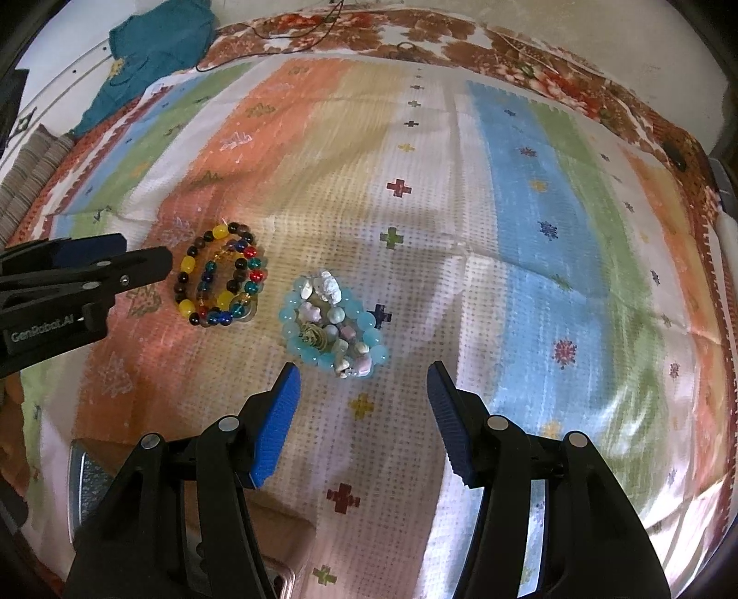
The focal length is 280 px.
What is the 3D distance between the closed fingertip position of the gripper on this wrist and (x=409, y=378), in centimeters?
4.3

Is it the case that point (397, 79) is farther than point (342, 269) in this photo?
Yes

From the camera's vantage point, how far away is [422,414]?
15.4cm

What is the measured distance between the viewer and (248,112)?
0.924 ft

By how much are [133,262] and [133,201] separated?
0.711 ft

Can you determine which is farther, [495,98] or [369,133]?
[495,98]

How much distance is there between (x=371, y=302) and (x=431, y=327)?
0.137ft

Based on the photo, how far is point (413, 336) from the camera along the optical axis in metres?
0.173

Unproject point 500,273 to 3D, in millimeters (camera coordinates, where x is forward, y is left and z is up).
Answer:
(184, -93, 19)

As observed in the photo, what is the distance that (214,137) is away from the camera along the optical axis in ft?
0.859

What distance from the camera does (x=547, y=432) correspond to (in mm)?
149

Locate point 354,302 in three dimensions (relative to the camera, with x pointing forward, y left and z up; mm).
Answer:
(181, 8, -1)

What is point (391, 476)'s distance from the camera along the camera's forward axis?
13.8 cm

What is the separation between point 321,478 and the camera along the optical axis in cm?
14.0

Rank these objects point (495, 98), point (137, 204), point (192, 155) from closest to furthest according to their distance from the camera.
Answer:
point (137, 204) < point (192, 155) < point (495, 98)

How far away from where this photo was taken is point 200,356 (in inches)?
6.63

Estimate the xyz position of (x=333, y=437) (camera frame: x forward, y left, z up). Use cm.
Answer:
(15.0, 2.0, -7.9)

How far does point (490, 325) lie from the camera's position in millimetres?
174

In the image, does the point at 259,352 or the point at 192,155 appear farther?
the point at 192,155

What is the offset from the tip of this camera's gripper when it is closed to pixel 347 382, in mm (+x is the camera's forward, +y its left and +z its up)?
(35, 13, -12)

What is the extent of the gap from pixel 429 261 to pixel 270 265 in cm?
11.2

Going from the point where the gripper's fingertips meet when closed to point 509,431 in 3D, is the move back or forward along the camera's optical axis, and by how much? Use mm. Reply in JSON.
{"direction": "back", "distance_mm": 59}

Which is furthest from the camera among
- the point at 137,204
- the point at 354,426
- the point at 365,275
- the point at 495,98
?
the point at 495,98

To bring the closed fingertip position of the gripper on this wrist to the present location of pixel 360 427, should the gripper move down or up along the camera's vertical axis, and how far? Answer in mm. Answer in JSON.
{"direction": "down", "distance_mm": 36}

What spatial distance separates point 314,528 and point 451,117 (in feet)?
1.353

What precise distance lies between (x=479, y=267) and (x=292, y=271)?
130 millimetres

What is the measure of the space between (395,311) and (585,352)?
15.3 cm
